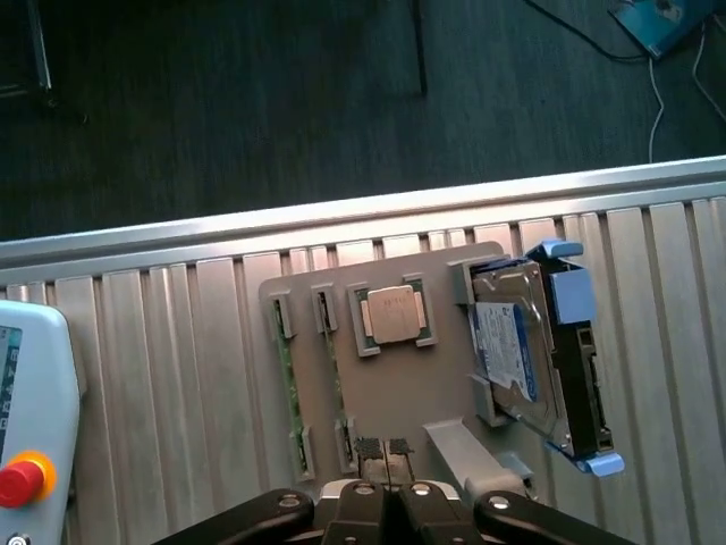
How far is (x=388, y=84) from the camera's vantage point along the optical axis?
1277 millimetres

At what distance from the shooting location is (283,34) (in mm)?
1273

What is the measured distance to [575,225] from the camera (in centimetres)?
39.3

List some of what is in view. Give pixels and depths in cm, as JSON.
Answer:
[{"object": "slatted table", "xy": [171, 342], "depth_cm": 37.6}, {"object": "CPU chip", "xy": [394, 315], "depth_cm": 36.0}, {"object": "hard drive", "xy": [528, 353], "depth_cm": 25.9}, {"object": "red stop button", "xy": [20, 480], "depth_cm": 30.9}, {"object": "grey holder", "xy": [420, 392], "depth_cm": 37.1}]

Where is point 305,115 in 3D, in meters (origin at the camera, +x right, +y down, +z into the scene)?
(-0.159, -0.458, 1.257)

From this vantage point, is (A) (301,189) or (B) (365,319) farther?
(A) (301,189)

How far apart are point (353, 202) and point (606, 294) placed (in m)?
0.24

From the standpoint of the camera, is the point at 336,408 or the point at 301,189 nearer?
the point at 336,408

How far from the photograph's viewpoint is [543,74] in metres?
1.31

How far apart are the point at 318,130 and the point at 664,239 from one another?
1.02m

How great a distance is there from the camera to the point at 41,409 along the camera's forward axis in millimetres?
331

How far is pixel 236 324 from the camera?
0.38 metres

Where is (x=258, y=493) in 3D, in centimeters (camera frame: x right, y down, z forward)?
(-8.7, 17.9, 37.0)

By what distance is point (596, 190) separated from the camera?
0.40 m

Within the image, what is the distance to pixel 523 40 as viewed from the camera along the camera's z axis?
1.32m

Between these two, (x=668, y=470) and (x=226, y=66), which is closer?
(x=668, y=470)

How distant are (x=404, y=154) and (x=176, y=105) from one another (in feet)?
2.15

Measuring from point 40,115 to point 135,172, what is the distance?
0.31 meters
